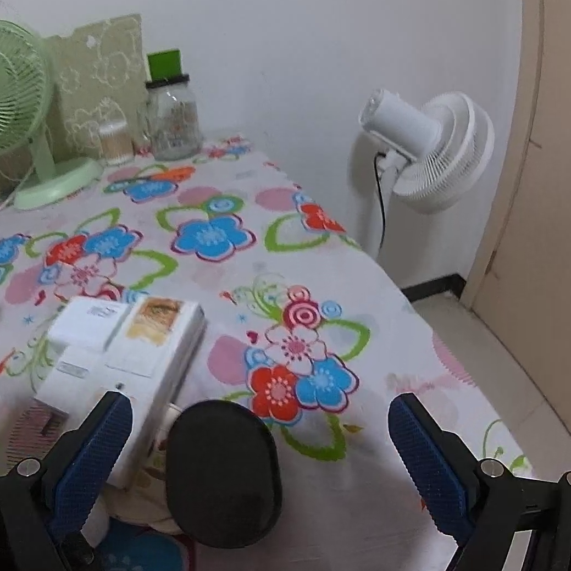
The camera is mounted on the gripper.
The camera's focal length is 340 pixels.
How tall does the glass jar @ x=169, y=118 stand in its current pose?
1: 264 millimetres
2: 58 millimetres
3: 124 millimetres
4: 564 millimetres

3

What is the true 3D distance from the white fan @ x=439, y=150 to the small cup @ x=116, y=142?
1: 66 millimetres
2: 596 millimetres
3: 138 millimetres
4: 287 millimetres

2

